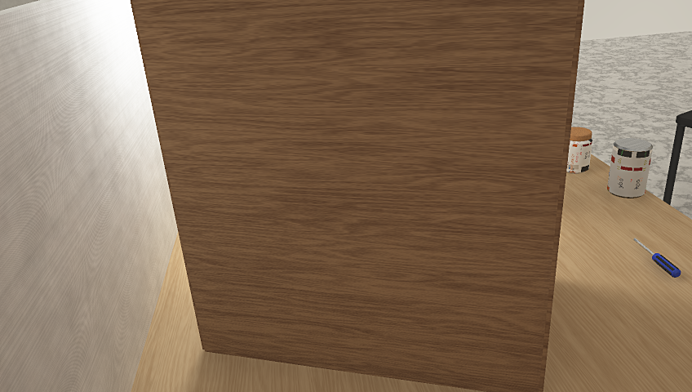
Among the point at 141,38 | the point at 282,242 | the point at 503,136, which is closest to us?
the point at 503,136

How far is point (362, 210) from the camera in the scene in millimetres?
662

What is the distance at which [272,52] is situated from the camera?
0.611 metres

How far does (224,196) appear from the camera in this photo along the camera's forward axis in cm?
70.6

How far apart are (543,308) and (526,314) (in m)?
0.021

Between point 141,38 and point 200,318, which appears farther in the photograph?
point 200,318

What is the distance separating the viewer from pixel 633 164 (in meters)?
1.161

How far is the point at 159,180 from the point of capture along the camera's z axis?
1.069 metres

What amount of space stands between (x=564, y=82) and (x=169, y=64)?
1.394ft

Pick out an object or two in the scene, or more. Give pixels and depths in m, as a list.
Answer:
- can [629, 167]: 1.166 m
- screwdriver [662, 261]: 0.946 m
- jar [579, 150]: 1.297 m

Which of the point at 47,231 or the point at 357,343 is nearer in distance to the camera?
the point at 47,231

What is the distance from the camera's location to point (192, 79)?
650mm

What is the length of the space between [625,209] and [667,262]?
0.756 ft

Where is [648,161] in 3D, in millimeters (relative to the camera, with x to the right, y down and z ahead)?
(616, -71, 1163)

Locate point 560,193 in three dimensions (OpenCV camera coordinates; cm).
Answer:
(22.3, -0.2, 59.5)

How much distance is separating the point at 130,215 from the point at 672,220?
0.979 meters

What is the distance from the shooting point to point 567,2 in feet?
1.693

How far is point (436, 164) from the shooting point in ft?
2.016
